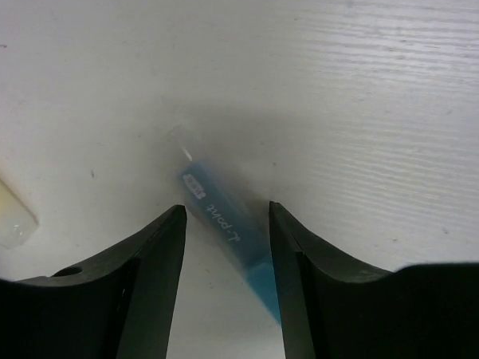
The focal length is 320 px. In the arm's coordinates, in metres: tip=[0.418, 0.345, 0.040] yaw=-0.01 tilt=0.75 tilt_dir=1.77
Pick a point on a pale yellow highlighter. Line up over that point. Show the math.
Pale yellow highlighter: pixel (7, 218)
Going straight down, the gripper lands at: (227, 210)
Gap right in the picture ≈ -0.134 m
Gap up in the picture ≈ -0.012 m
Picture right, in the arm's axes = (cos(yaw), sin(yaw)) = (cos(-0.01), sin(-0.01)) = (1.000, -0.010)
Picture up, in the arm's axes = (-sin(yaw), cos(yaw)) = (0.010, 1.000)
Move = gap right × picture right + gap up × picture up = -0.134 × (1.000, -0.010) + (-0.012) × (0.010, 1.000) = (-0.134, -0.011) m
Goal = tip + move = (0.418, 0.345) + (-0.134, -0.011) = (0.284, 0.334) m
Distance to move = √((-0.134)² + (-0.011)²) = 0.134 m
Lined up already (within 0.02 m)? 0.134 ≥ 0.02, so no
